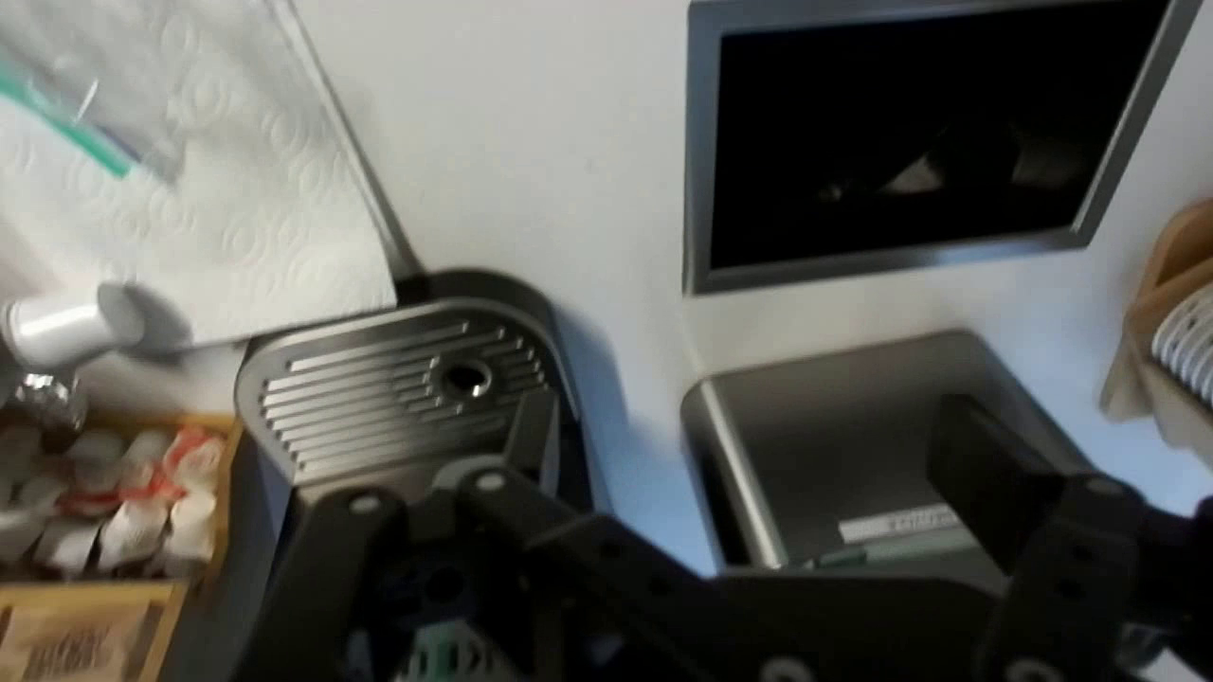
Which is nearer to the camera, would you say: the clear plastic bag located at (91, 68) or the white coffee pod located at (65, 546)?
the clear plastic bag
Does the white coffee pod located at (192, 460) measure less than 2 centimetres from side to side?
no
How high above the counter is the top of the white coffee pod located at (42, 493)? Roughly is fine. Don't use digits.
seven centimetres
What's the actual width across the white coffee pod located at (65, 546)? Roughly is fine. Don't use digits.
three centimetres
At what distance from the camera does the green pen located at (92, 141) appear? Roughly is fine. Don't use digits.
thirty-four centimetres
